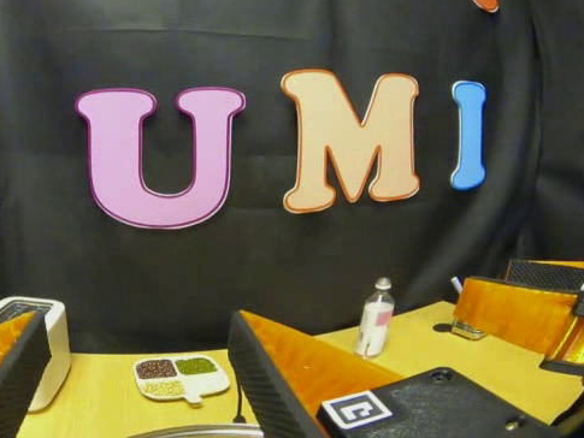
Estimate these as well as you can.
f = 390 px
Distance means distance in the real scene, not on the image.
A straight line from the spot at pixel (82, 259) to the spot at pixel (410, 66) would be 0.828 meters long.
A straight line from the spot at pixel (405, 24) to the spot at pixel (273, 386) would be 0.905 meters long.
A straight line from the spot at pixel (336, 117) to the spot at pixel (249, 370) would be 0.680 meters long.
